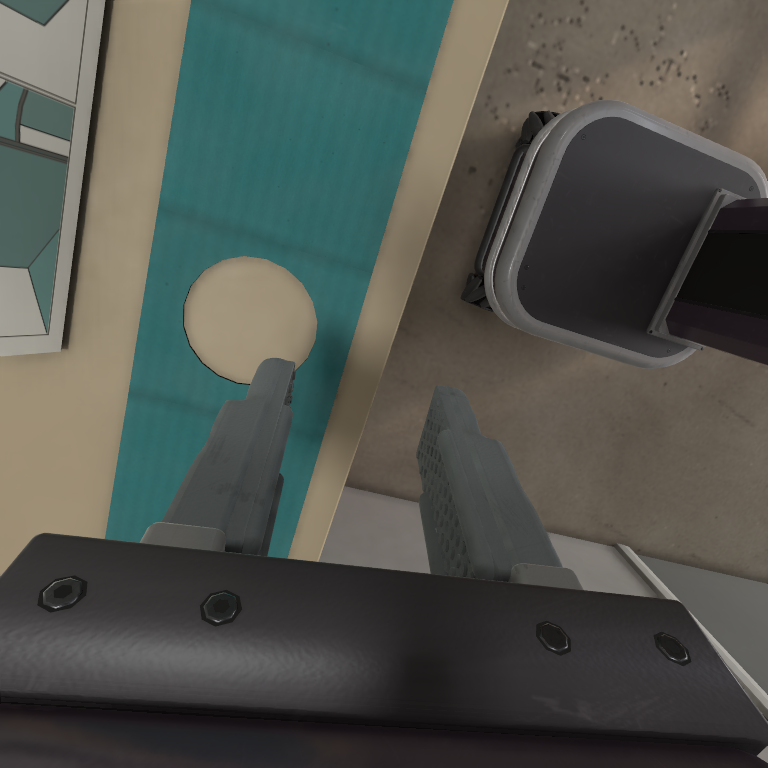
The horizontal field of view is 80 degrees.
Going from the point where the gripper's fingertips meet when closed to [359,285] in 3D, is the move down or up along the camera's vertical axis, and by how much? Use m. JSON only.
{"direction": "up", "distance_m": 0.059}

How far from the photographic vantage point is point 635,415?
1216mm

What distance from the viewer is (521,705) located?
5.3cm

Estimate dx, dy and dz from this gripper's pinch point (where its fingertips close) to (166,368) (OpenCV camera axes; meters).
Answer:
(-0.104, -0.017, 0.084)

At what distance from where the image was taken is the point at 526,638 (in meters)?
0.06

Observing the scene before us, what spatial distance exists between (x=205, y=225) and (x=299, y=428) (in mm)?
113

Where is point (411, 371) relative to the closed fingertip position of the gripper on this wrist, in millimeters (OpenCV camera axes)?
(74, -39, 952)

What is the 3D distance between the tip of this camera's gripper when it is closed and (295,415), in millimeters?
109

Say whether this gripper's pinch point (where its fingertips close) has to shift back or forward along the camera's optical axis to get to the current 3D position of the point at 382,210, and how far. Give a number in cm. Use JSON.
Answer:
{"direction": "forward", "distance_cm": 7.1}

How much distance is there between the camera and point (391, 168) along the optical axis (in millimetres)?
219

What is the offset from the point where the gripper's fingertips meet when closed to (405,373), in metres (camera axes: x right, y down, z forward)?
(0.060, -0.034, 0.952)

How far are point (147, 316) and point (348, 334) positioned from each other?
100mm

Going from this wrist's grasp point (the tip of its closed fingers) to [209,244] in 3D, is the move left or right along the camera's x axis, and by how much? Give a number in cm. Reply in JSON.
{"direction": "left", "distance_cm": 7.5}

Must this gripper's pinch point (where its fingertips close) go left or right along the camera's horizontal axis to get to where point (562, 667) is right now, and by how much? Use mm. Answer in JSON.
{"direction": "right", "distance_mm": 31}

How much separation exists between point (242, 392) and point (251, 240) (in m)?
0.08

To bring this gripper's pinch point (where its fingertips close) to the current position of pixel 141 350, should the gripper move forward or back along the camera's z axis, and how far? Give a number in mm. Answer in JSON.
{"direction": "forward", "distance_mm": 80}

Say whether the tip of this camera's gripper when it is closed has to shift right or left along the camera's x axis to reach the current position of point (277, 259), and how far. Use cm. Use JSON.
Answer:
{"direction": "left", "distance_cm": 4.4}

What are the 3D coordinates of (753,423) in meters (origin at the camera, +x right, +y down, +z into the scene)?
(1.018, 0.109, 1.268)

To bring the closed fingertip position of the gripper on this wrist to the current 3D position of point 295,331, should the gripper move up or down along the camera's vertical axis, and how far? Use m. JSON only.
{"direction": "up", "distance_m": 0.036}

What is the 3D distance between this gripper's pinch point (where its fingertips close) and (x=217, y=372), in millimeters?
121
